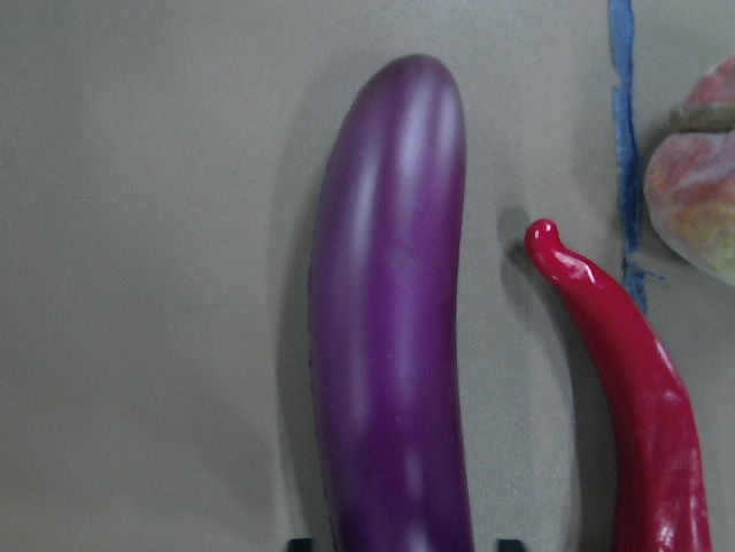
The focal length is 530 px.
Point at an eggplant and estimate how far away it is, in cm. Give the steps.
Location: (388, 217)
Edge pixels: (309, 306), (454, 303)
Apparent span = sqrt((454 - 309)^2 + (306 - 303)^2) = 145 px
Real span ≈ 4.1 cm
Distance = focal length * real span / apparent span = 530 * 4.1 / 145 = 15.0 cm
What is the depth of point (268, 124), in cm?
17.1
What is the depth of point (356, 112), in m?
0.157
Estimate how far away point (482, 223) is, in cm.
18.0
